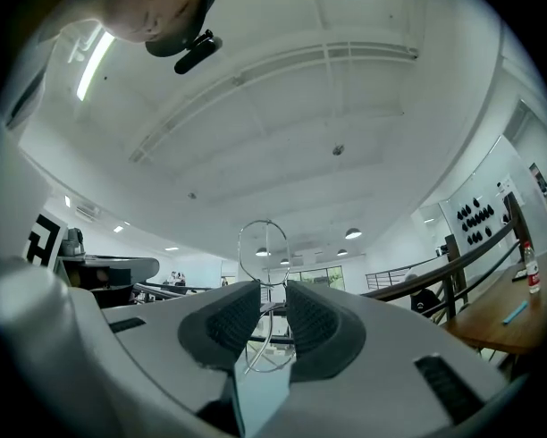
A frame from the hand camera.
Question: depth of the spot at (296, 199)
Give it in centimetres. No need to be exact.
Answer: 403 cm

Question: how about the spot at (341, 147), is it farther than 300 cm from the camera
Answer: No

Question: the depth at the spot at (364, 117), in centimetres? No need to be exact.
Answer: 191 cm

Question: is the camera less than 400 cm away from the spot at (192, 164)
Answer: Yes

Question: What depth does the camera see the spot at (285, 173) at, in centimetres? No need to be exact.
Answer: 319 cm

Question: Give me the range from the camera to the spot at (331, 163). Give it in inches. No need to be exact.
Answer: 115 in

